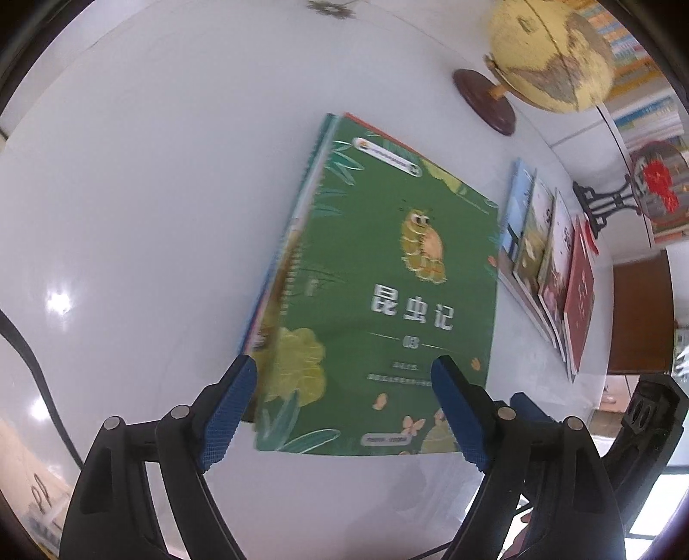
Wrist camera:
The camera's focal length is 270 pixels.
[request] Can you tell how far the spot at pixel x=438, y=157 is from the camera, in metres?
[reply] Around 0.234 metres
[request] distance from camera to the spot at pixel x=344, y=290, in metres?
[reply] Around 0.149 metres
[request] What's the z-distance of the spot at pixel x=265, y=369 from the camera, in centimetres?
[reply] Around 13.2 centimetres
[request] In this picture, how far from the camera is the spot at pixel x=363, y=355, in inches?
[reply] Around 5.9 inches
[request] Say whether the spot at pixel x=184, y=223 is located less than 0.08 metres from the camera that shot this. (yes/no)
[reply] No
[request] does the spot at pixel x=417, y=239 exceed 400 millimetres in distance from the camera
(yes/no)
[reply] No
